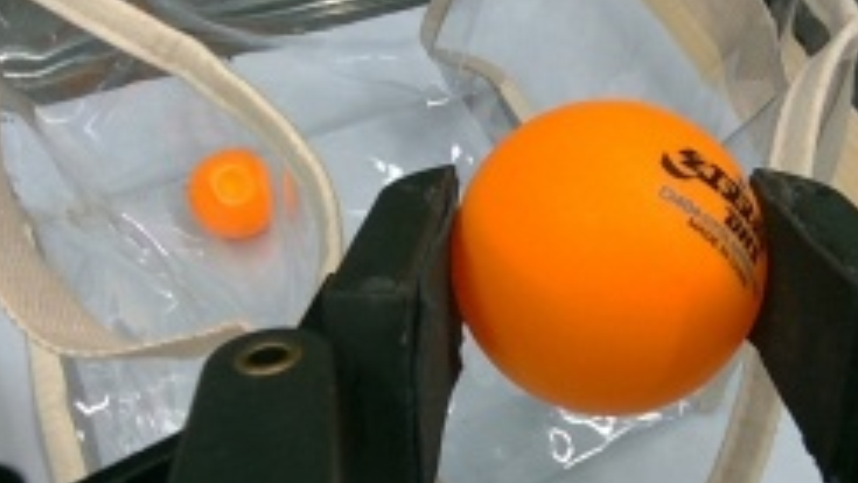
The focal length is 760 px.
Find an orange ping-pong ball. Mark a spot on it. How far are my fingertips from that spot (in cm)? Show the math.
Where the fingertips would meet: at (600, 243), depth ≈ 11.2 cm
Orange ping-pong ball: at (229, 194), depth ≈ 33.1 cm
Forward = object depth - fingertip depth = 33.1 - 11.2 = 21.9 cm
Right of the fingertips ≈ -14.4 cm
Down from the fingertips ≈ -0.5 cm
Total distance = √(forward² + right² + down²) = √(21.9² + (-14.4)² + (-0.5)²) = 26.2 cm
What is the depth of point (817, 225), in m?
0.08
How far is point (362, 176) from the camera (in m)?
0.38
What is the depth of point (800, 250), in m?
0.08
